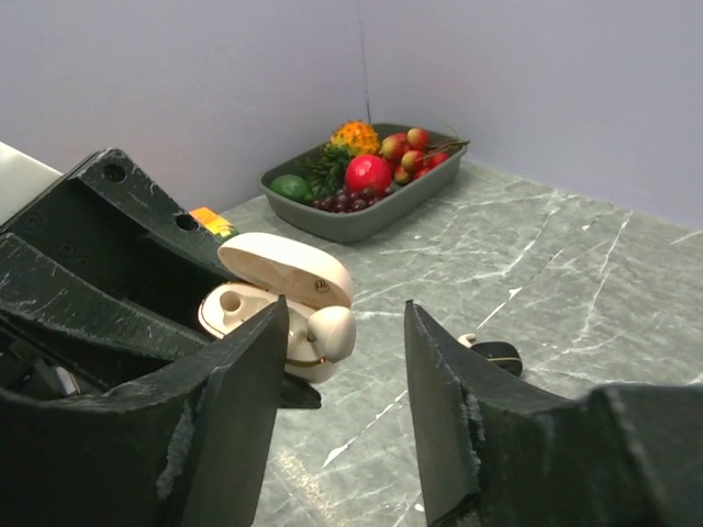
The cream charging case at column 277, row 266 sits 29 mm from the gripper's fingertips.
